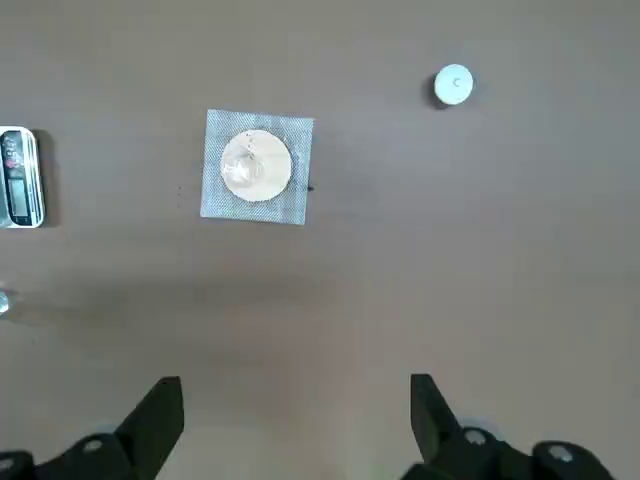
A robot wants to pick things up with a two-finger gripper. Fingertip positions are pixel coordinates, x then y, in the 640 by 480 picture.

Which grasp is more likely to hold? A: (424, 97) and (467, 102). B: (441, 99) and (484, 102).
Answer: A

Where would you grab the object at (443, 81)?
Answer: [[433, 68], [461, 109]]

